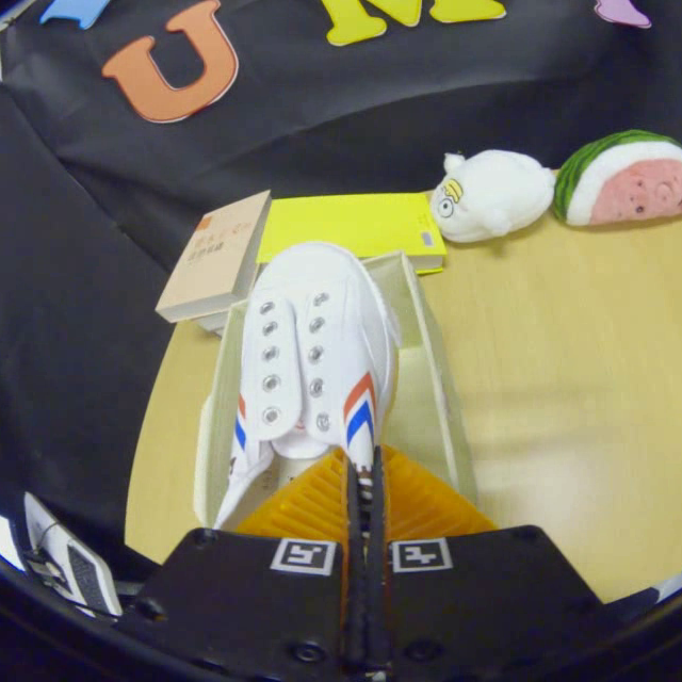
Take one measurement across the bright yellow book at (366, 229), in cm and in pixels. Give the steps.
True span ~ 26.6 cm
Edges: (266, 223), (439, 234)
Span in pixels = sqrt((439 - 266)**2 + (234 - 223)**2) = 173 px
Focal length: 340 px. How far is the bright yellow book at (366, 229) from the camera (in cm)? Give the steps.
Depth = focal length * true span / span in pixels = 340 * 26.6 / 173 = 52.3 cm
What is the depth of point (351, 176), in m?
0.689
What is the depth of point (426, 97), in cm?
53.5
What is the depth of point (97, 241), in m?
0.683
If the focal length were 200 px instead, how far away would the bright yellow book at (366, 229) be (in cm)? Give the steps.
Depth = focal length * true span / span in pixels = 200 * 26.6 / 173 = 30.8 cm
